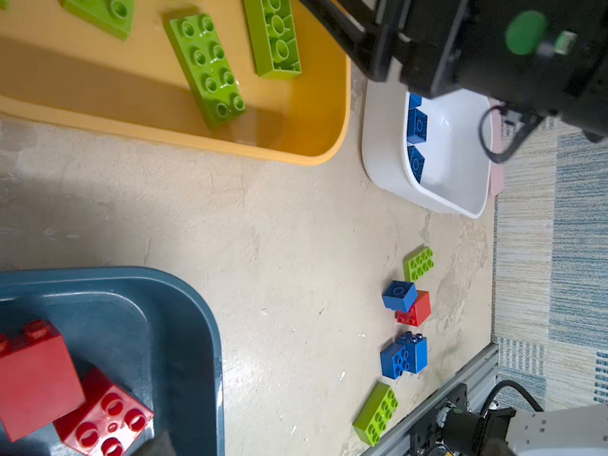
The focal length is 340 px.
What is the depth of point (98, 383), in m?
0.186
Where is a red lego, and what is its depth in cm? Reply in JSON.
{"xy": [28, 374], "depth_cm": 15.8}
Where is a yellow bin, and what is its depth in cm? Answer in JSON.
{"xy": [28, 61], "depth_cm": 17.3}
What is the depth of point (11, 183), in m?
0.174
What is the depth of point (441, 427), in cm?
55.0
